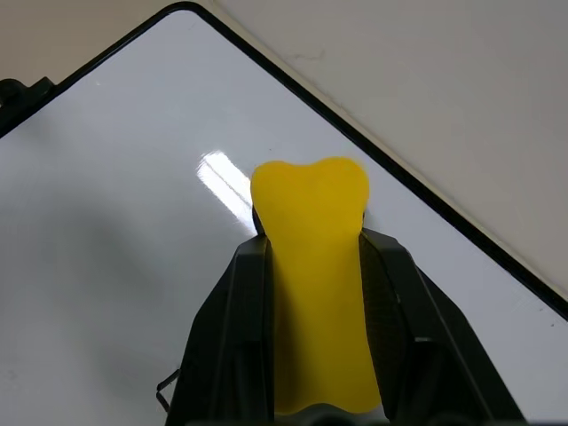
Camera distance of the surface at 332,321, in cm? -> I'd estimate 8.9 cm.
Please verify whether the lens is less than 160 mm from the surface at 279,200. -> Yep.
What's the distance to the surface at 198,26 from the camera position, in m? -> I'd estimate 0.159 m.
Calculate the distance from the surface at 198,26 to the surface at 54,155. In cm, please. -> About 8.5 cm.
